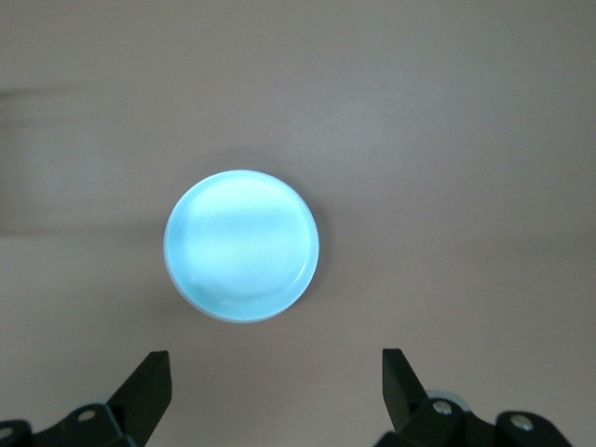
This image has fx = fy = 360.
From the wrist camera's point of view, how high or low is the plate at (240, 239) relative to the gripper's aim (centimeters)? Return JSON. Use signs: + is up.

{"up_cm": 0.8}

How far does the plate sit to either side of the jaws (centimeters)? Return JSON. Count right as positive.

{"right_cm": -6.0}

Along the tool's pointing axis, how far past the tip is the plate (centimeters)? Return JSON.

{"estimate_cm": 28.8}

